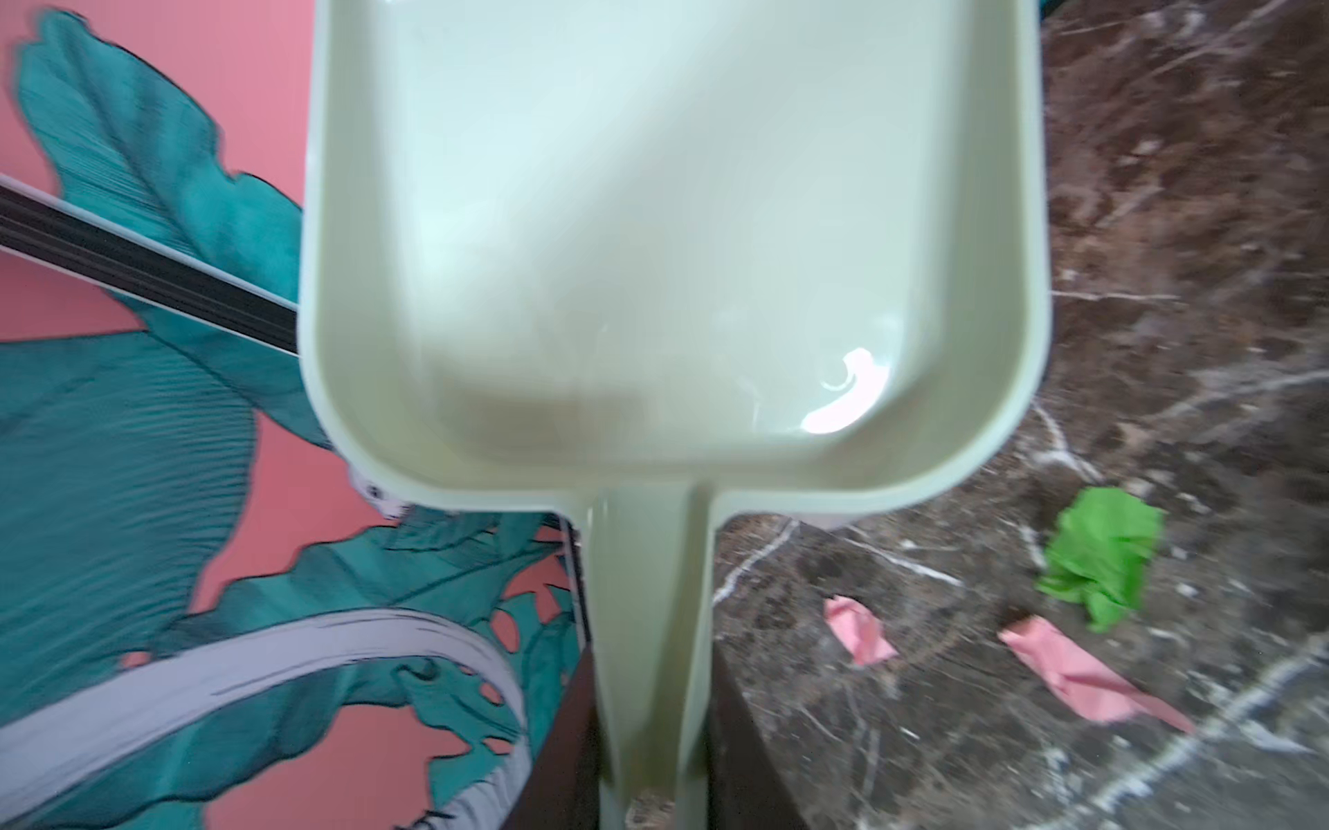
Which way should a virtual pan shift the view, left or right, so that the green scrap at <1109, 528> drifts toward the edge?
left

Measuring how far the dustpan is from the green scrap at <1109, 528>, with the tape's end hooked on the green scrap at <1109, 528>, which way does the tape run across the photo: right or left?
left

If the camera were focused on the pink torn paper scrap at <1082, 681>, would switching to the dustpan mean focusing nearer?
yes

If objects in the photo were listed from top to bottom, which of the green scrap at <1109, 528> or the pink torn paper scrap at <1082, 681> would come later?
the pink torn paper scrap

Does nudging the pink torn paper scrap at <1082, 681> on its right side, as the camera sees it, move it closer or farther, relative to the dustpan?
closer

